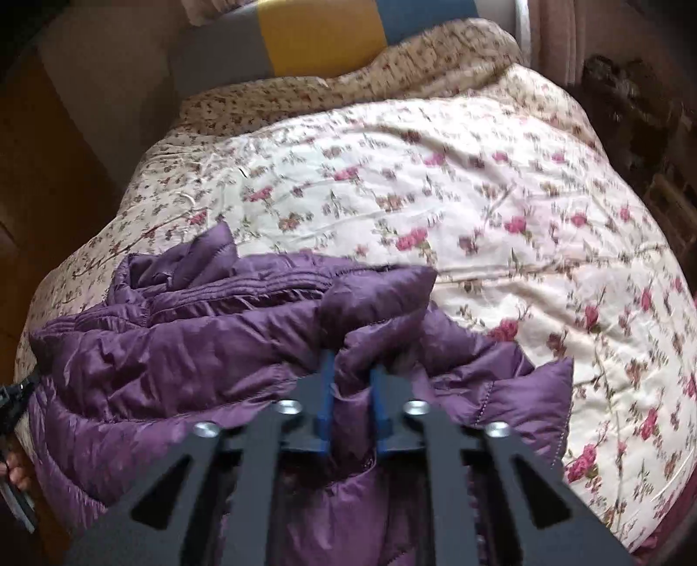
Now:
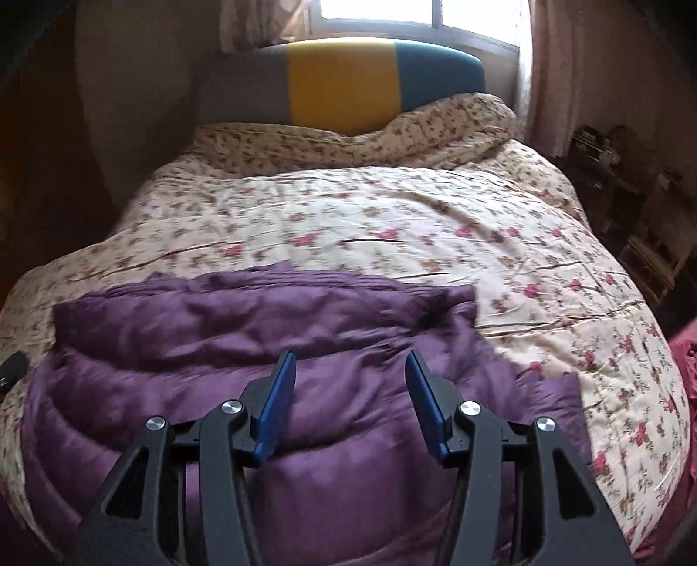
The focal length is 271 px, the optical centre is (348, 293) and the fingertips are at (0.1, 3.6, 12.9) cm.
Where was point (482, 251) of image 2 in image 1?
[456, 181]
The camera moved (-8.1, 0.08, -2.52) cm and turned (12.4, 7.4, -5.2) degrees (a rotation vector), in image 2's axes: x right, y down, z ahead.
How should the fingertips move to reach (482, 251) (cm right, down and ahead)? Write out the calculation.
Same point in image 1: (456, 181)
Lens distortion: noticeable, but triangulation still works here
Without the rotation = (456, 181) rotated by (-12.4, -7.4, 5.2) degrees = (418, 256)
Disparity in x = 418 − 482 = -64 px
Pixels from centre = 418 − 348 = 70 px
Depth = (focal length × move right − pixels from centre × move ahead) / disparity = (271 × (-8.1) − 70 × (-2.52)) / (-64) = (-2195.1 − (-176.4)) / (-64) = -2018.7 / (-64) = 31.5 cm
Right of the camera ≈ 17.1 cm
Down from the camera ≈ -5.3 cm
Offset = (right, down, depth) − fingertips = (17.1, -5.3, 31.5) − (0.1, 3.6, 12.9) = (17.0, -8.9, 18.6) cm
Is that point where the fingertips would close? no
